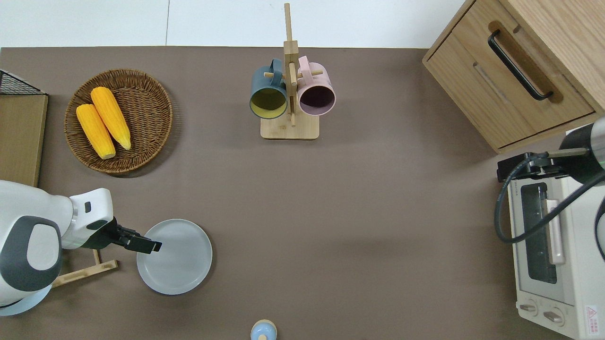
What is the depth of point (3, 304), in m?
0.47
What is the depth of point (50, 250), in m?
0.49
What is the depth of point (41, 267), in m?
0.47
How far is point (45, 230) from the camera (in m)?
0.49
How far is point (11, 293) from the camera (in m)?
0.45
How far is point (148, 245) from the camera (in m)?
0.68
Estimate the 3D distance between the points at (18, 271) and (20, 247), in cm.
3.3
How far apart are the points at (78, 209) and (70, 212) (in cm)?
1.4
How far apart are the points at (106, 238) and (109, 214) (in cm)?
8.3
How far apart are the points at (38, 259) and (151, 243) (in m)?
0.23
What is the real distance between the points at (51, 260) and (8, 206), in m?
0.10
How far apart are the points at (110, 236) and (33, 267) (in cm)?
17.4
